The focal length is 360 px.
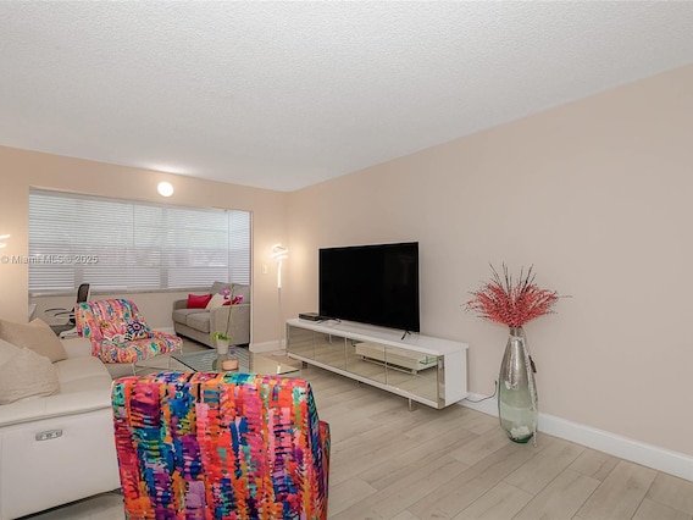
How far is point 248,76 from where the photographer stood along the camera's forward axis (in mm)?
2270

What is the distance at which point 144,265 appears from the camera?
6.47 meters

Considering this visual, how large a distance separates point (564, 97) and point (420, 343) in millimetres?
2201

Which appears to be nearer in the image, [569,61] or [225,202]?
[569,61]

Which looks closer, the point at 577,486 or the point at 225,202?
the point at 577,486

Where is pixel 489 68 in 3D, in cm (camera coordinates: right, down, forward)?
(87, -117, 226)

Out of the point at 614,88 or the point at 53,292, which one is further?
the point at 53,292

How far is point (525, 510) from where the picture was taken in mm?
1908

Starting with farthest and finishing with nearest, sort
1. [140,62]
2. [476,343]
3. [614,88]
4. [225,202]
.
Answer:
[225,202], [476,343], [614,88], [140,62]

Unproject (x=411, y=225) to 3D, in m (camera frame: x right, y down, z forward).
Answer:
(0.67, -0.36, 3.81)

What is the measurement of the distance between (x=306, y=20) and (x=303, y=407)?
5.72 feet

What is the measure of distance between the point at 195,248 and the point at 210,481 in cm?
642

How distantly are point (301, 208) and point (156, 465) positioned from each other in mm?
4399

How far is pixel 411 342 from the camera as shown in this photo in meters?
3.32

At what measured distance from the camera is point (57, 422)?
1691 millimetres

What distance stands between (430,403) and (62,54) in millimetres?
3445

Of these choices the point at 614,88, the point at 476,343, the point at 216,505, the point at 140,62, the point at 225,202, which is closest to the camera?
the point at 216,505

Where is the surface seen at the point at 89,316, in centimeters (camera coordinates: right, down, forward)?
(-273, 60, 373)

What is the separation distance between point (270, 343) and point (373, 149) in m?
3.21

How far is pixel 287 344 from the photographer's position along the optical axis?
4.70m

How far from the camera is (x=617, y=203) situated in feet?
8.26

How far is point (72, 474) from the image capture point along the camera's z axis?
1.71m

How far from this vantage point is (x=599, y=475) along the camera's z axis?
7.40 ft
